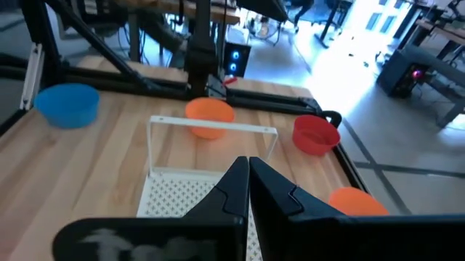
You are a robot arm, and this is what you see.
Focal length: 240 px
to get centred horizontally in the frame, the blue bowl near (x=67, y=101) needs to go right.
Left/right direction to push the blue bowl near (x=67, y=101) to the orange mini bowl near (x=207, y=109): right.
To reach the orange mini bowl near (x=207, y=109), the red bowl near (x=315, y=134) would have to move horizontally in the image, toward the left.
